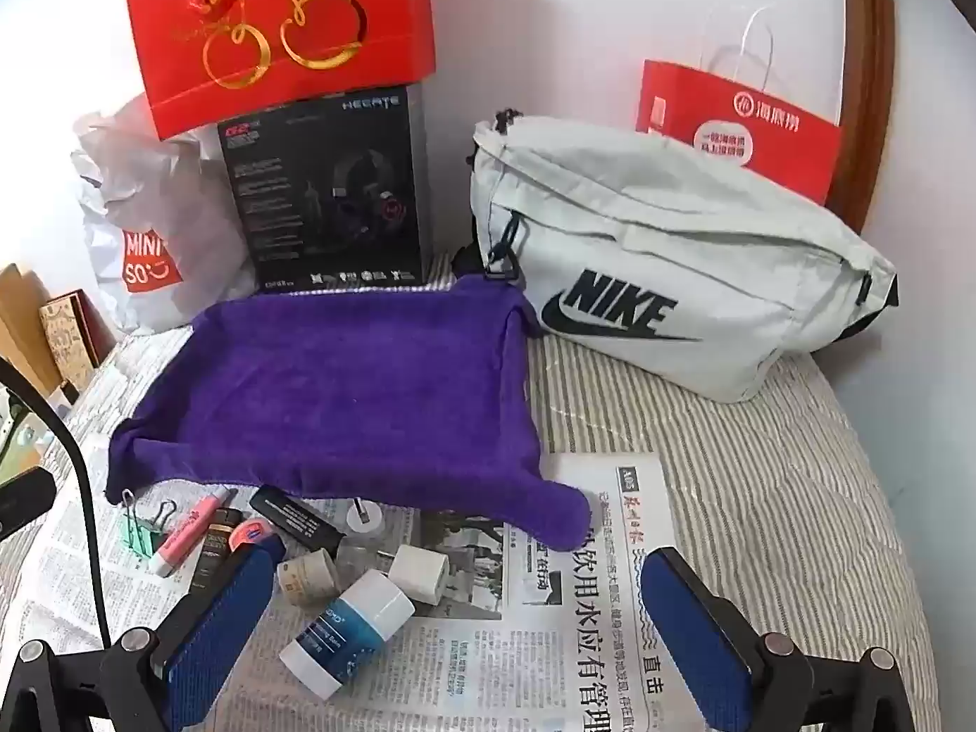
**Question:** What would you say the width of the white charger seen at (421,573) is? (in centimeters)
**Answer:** 3.3 cm

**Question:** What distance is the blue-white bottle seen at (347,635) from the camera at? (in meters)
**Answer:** 0.199 m

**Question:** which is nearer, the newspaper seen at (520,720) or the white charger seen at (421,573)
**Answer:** the newspaper

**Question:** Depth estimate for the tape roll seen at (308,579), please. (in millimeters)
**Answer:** 229 mm

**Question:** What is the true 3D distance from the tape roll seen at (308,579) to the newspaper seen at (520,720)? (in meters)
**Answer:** 0.142 m

